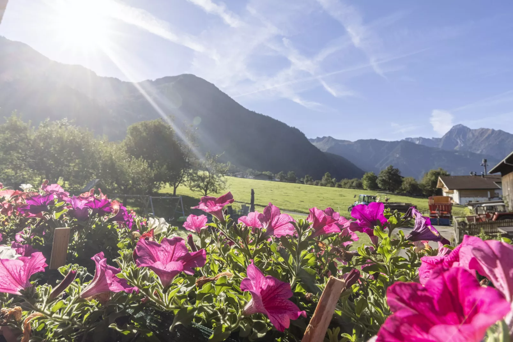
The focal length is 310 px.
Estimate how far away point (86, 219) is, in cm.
61.3
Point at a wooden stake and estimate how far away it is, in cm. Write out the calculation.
Location: (59, 247)
Endpoints: (55, 269), (63, 228)
Span in the image = sqrt((63 - 55)^2 + (269 - 228)^2) = 42 px
Real span: about 8.0 cm
Distance = focal length * real span / span in the image = 310 * 8.0 / 42 = 59.0 cm
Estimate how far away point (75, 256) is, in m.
0.60
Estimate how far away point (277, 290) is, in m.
0.55
